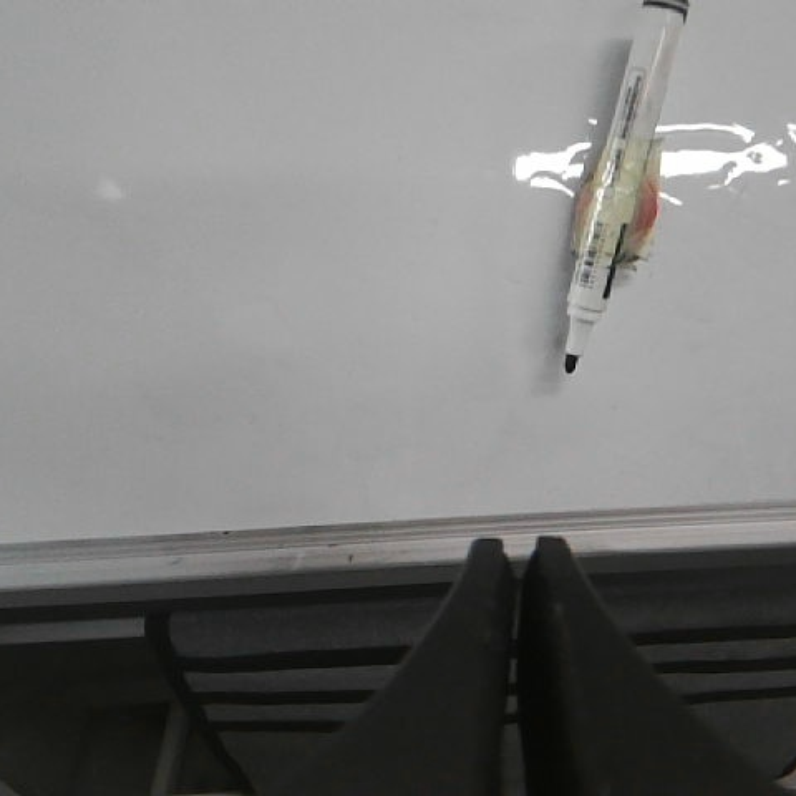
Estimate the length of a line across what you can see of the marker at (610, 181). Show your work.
Actual size ≈ 1.6 cm
Opposite edges: (593, 177), (636, 189)
Size in pixels = √((636 − 593)² + (189 − 177)²) = 45 px
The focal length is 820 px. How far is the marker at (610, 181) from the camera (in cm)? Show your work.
Distance = focal length × actual size ÷ size in pixels = 820 × 1.6 ÷ 45 = 29.2 cm
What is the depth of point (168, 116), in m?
0.289
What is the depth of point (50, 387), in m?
0.306
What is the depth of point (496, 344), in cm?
31.3
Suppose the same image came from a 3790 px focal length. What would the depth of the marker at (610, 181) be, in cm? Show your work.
Distance = focal length × actual size ÷ size in pixels = 3790 × 1.6 ÷ 45 = 134.8 cm
